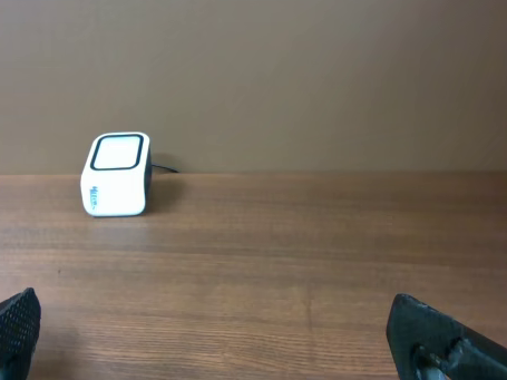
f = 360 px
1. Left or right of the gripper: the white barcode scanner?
Left
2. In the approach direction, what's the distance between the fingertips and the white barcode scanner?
About 0.401 m
